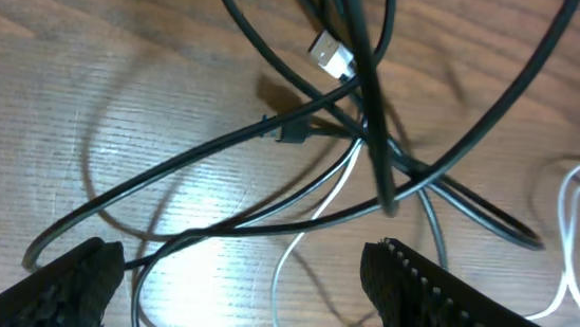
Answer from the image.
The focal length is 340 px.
Tell me the horizontal and vertical moves to align the end effector with the silver plug @ <329, 54>. Give it in cm. 4.7 right / 3.0 up
After a 30 cm push forward along its pointing axis, is the end effector still shy of the silver plug @ <329, 54>? Return a boolean. false
